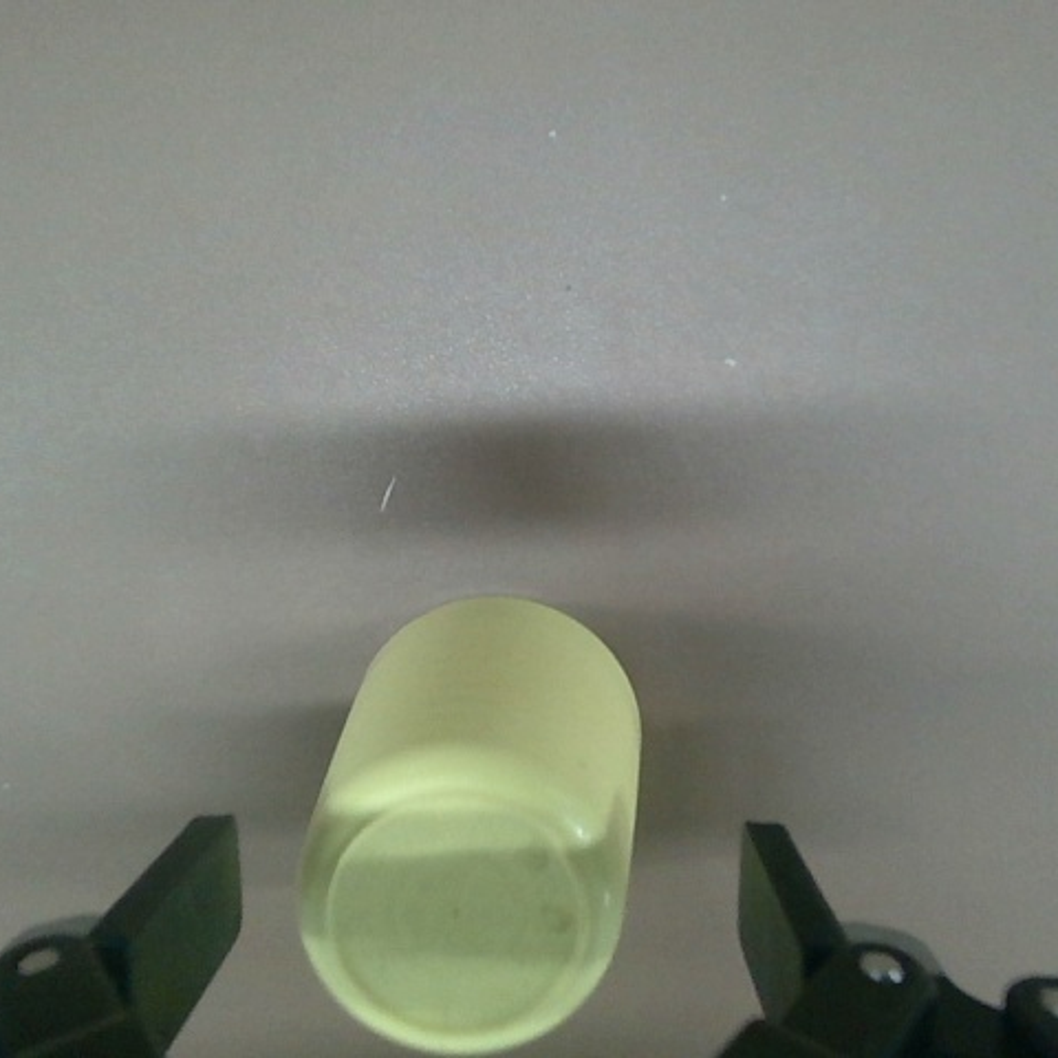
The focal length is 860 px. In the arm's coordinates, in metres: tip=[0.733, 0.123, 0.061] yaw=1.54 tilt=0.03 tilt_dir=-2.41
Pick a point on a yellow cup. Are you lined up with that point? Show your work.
Yellow cup: pixel (468, 849)
Spot straight below the gripper: (498, 842)
Gap right in the image ~ -0.003 m
Gap up in the image ~ 0.009 m
Image right, in the arm's axes = (cos(yaw), sin(yaw)) = (cos(1.54), sin(1.54)) = (0.031, 1.000)
Image up, in the arm's axes = (-sin(yaw), cos(yaw)) = (-1.000, 0.031)
Move = gap right * image right + gap up * image up = -0.003 * (0.031, 1.000) + 0.009 * (-1.000, 0.031) = (-0.009, -0.003) m
New position = tip + move = (0.733, 0.123) + (-0.009, -0.003) = (0.724, 0.120) m
Distance to move = sqrt((-0.009)**2 + (-0.003)**2) = 0.009 m
Lined up (within 0.02 m)? 0.009 < 0.02, so yes
